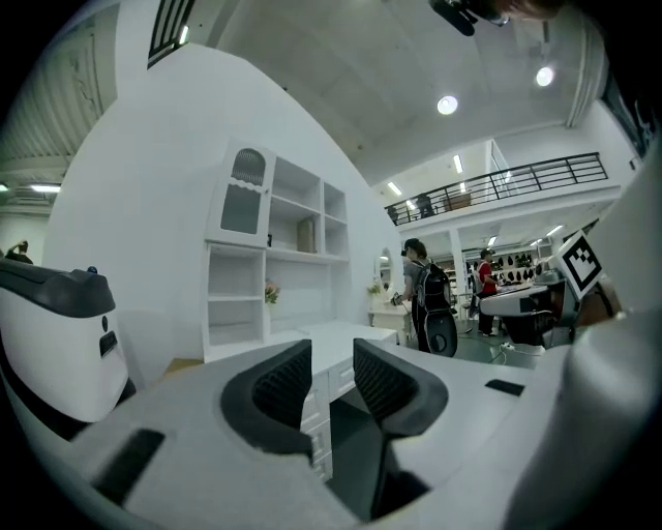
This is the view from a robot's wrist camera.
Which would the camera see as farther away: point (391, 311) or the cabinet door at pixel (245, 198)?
Point (391, 311).

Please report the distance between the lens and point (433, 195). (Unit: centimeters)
Around 416.5 centimeters.

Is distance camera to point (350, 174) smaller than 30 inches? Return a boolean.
False

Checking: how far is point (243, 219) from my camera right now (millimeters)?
Around 700 millimeters.

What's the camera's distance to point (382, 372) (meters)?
Around 0.074 meters.

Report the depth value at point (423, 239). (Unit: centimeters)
Around 436.1 centimeters.

